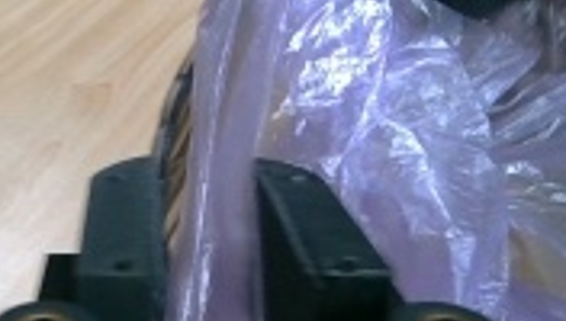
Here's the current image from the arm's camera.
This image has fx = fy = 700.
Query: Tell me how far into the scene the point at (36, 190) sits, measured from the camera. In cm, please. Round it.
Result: Approximately 40 centimetres.
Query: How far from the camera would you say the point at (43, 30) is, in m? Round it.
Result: The depth is 0.47 metres.
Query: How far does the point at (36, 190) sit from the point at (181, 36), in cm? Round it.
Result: Approximately 19 centimetres.
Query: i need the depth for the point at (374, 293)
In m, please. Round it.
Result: Close to 0.08 metres.
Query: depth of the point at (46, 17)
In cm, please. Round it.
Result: 48 centimetres, roughly.
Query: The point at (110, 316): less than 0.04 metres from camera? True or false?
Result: False
